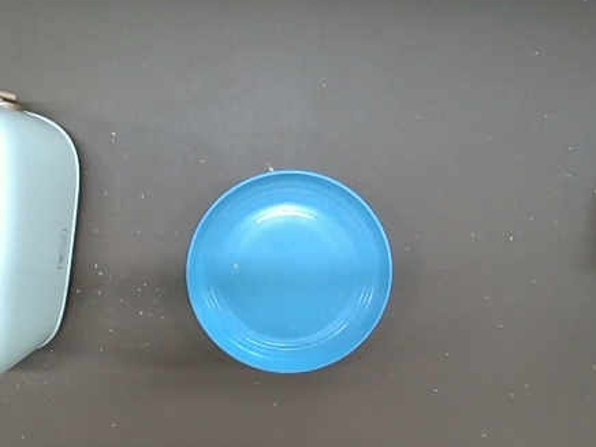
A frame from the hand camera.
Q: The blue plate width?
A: 19.8 cm wide.
